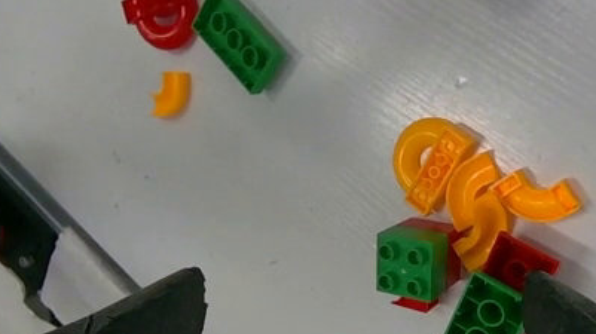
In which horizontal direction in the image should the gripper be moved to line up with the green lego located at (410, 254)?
right
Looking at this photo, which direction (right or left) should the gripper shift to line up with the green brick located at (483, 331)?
right
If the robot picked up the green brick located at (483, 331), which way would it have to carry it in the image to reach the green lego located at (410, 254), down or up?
up
